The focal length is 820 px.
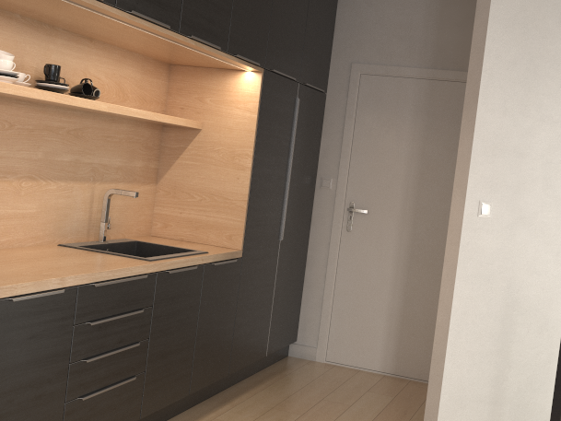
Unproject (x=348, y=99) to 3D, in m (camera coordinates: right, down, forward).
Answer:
(0.48, -0.79, 5.73)

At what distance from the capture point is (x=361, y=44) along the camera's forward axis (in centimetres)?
570

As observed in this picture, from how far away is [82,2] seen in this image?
3.02 meters

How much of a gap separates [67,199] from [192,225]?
0.92 metres

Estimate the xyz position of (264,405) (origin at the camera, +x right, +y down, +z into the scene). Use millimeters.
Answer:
(-87, 1104, 4647)

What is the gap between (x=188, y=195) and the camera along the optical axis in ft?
15.8

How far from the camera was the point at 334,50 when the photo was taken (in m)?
5.77

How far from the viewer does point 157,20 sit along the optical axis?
11.4 ft

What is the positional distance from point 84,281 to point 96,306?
0.50 feet

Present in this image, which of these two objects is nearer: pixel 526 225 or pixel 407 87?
pixel 526 225

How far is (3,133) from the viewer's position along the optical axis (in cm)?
357

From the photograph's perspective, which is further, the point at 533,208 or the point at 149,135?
the point at 149,135

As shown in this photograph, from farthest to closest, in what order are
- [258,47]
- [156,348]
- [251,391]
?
[251,391] → [258,47] → [156,348]

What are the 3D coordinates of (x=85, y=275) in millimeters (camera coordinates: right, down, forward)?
(-769, 257, 3250)

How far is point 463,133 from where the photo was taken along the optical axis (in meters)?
3.94

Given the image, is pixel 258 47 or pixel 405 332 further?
pixel 405 332

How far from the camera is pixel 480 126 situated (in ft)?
12.7

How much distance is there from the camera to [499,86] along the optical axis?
3.91 metres

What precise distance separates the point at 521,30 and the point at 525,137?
52cm

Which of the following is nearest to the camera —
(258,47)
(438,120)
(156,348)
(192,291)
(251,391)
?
(156,348)

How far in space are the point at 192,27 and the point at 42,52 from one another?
2.27 ft

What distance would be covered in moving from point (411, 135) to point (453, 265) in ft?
5.99

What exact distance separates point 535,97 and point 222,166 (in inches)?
70.4
